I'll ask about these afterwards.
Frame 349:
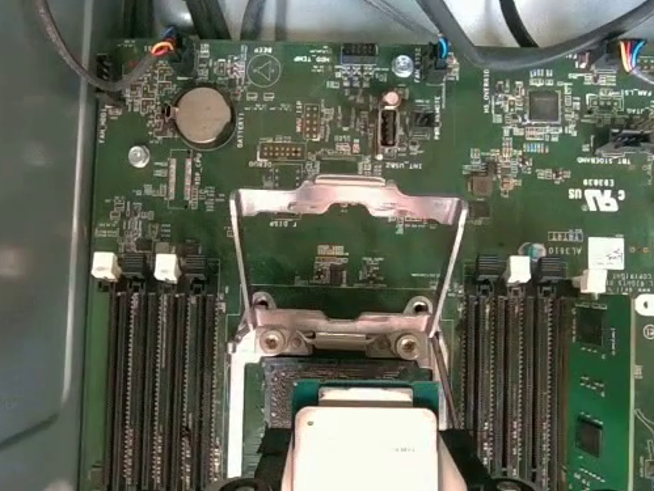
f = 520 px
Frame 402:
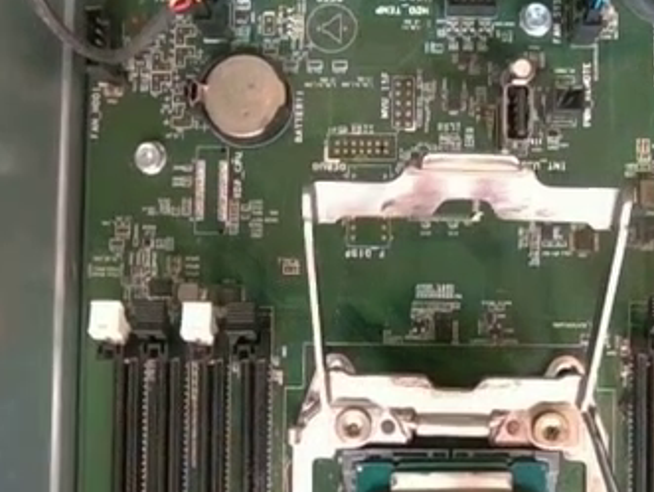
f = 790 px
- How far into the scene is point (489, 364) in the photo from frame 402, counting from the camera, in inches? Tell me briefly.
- Roughly 7.3 inches from the viewpoint.
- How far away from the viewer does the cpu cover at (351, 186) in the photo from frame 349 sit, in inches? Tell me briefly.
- 7.3 inches from the camera.
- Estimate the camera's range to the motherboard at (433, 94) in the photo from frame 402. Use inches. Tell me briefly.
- Maybe 7.6 inches.
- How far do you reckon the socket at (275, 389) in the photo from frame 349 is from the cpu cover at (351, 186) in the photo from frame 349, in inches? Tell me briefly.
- Somewhere around 2.9 inches.
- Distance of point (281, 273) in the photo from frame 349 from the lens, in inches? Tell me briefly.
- Around 7.3 inches.
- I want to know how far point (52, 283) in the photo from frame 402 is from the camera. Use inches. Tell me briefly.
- It's roughly 7.5 inches from the lens.
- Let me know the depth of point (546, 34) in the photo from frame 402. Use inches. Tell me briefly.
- Roughly 7.6 inches from the viewpoint.
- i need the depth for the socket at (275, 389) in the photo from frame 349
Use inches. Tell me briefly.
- The socket at (275, 389) in the photo from frame 349 sits about 6.9 inches away.
